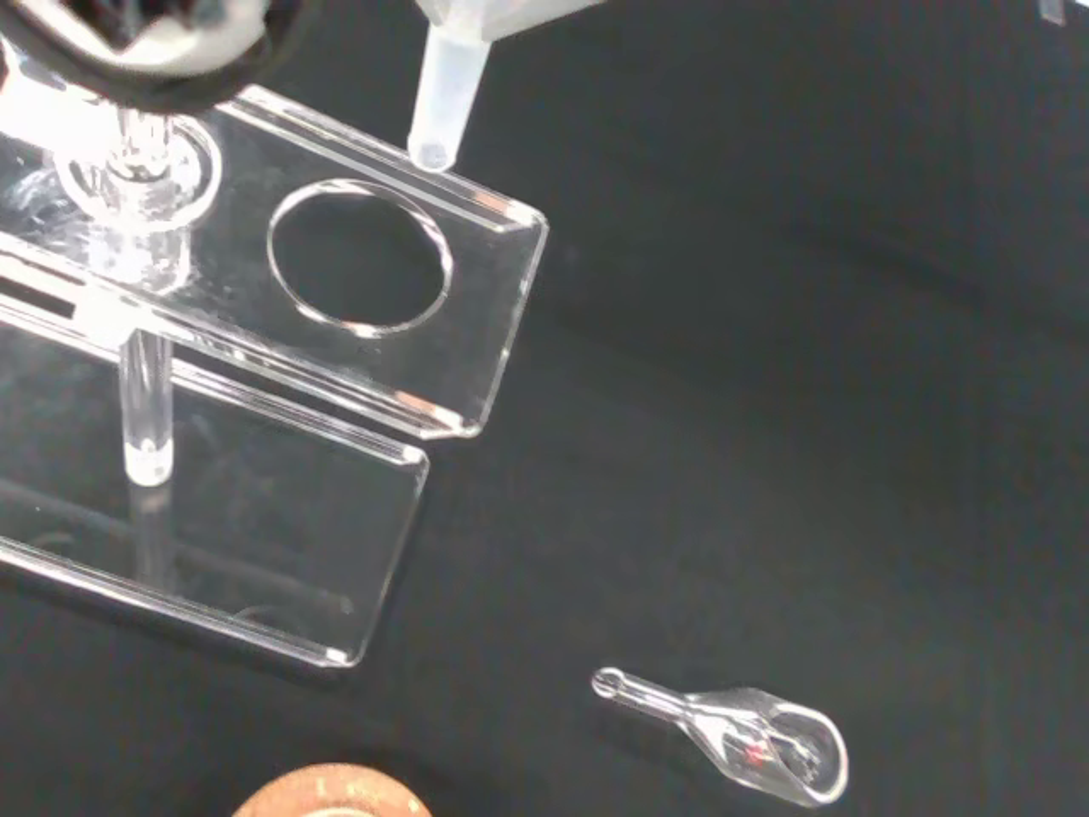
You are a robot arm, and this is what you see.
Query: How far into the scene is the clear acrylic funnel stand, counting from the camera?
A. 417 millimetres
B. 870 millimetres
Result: A.
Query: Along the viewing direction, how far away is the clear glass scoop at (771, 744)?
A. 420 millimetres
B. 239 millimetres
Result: A.
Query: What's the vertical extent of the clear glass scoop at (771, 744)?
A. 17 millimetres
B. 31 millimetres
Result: A.
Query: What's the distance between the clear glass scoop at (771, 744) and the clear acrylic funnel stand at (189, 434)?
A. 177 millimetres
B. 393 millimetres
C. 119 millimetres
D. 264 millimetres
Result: D.
